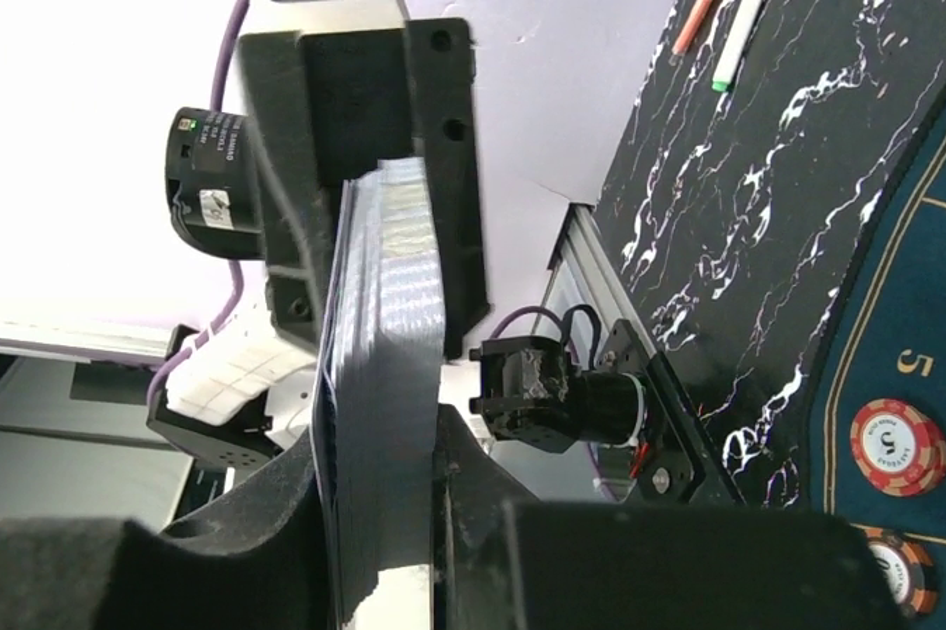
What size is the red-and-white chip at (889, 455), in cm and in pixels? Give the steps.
True size ≈ 4.0 cm
Edge pixels: (867, 478), (928, 418)
Apparent size = sqrt((928 - 867)^2 + (478 - 418)^2) = 86 px
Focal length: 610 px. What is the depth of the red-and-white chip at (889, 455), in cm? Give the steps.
Depth = focal length * true size / apparent size = 610 * 4.0 / 86 = 28.4 cm
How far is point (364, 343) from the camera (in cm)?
9.6
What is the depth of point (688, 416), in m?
0.470
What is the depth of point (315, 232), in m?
0.171
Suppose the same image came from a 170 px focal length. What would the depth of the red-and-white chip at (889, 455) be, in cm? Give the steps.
Depth = focal length * true size / apparent size = 170 * 4.0 / 86 = 7.9 cm
